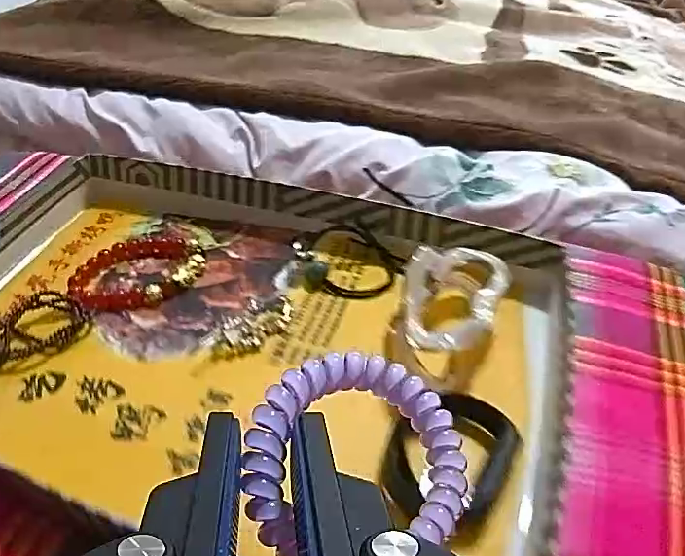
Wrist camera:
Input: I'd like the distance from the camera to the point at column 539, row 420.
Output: The point at column 539, row 420 sits about 270 millimeters away.
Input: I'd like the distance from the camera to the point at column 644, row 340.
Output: The point at column 644, row 340 sits about 321 millimeters away.
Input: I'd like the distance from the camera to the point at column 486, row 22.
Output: The point at column 486, row 22 sits about 1031 millimeters away.
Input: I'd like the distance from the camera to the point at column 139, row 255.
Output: The point at column 139, row 255 sits about 348 millimeters away.
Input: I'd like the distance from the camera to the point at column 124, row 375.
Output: The point at column 124, row 375 sits about 273 millimeters away.
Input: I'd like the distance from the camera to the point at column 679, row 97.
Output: The point at column 679, row 97 sits about 843 millimeters away.
